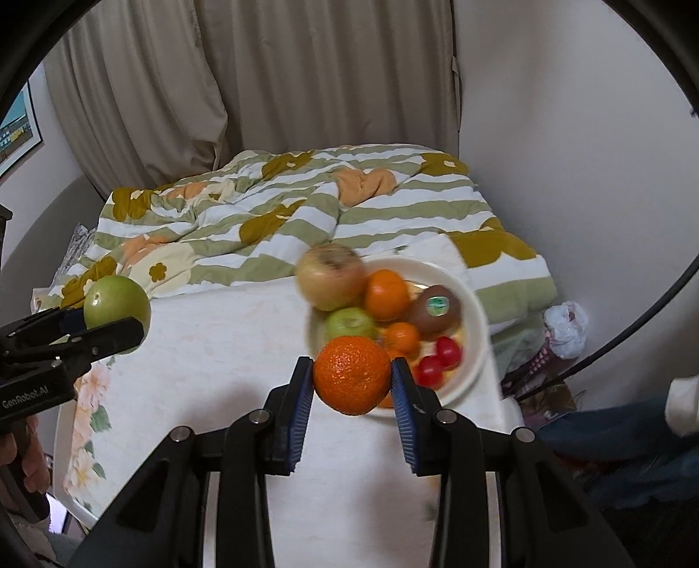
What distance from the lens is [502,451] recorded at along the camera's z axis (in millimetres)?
61

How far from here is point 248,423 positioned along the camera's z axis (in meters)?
0.070

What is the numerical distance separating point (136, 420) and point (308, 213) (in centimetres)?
62.7

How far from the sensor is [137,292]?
13.5 centimetres

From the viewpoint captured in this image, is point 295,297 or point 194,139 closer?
point 295,297

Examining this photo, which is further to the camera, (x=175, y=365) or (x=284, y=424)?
(x=175, y=365)

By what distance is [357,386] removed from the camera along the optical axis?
0.352 ft

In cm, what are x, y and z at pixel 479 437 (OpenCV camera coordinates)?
(3.6, 3.9, 6.2)

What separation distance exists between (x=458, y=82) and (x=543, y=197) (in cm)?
70.2

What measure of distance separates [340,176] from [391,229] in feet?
0.939

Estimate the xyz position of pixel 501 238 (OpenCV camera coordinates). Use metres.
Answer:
(0.324, -0.129, 0.501)

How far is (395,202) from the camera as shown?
2.600 feet

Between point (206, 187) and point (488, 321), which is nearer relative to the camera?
point (488, 321)

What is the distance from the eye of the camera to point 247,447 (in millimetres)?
60

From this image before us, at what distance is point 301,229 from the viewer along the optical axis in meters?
0.653

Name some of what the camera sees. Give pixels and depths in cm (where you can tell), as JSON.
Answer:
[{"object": "white bowl", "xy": [474, 350], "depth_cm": 25.6}, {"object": "green-striped floral quilt", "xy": [306, 210], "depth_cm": 70.9}, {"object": "small green apple", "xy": [350, 323], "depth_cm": 26.0}, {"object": "yellowish apple", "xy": [332, 280], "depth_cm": 25.2}, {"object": "flowered cloth", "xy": [88, 415]}, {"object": "bag", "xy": [566, 328], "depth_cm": 54.1}]

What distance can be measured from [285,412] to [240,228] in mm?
767

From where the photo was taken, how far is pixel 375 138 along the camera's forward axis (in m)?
1.222
